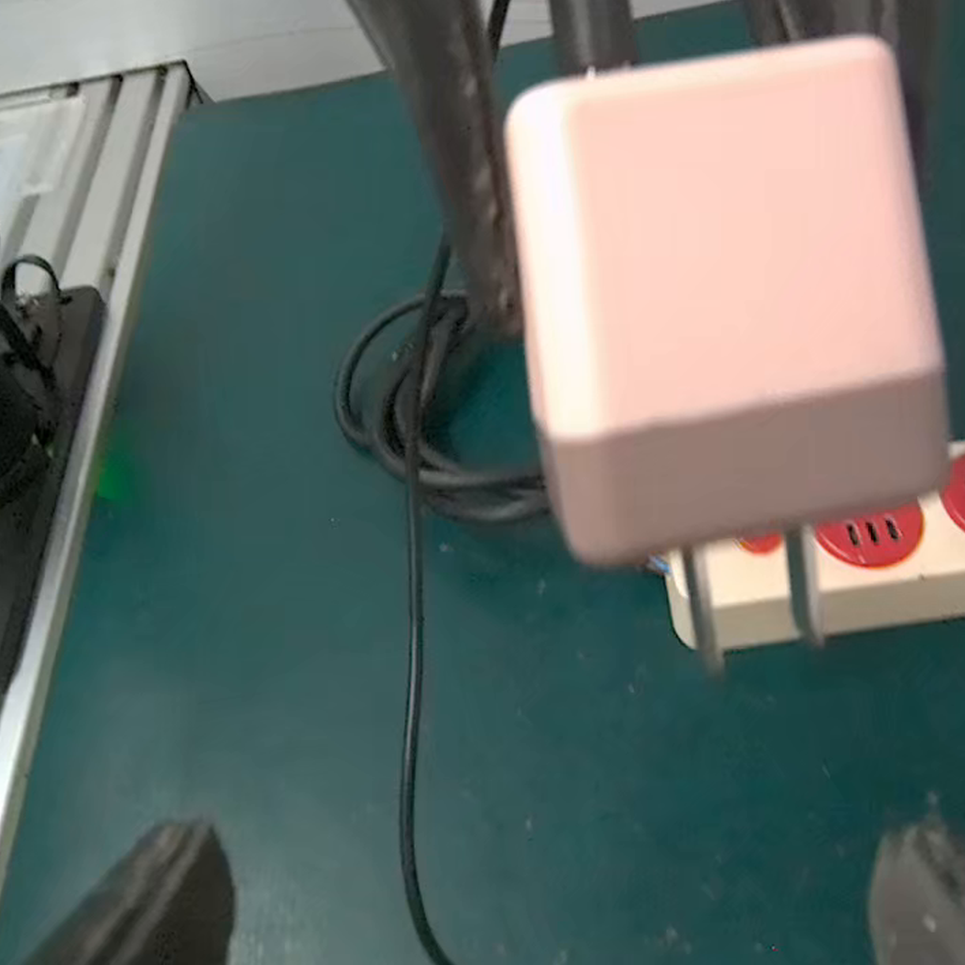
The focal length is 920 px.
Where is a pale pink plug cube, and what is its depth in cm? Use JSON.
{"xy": [716, 202], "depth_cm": 7.7}
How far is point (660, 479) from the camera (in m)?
0.077
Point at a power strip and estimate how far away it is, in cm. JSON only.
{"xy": [953, 577], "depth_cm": 30.0}
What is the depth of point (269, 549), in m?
0.367
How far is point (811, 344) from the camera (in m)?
0.077
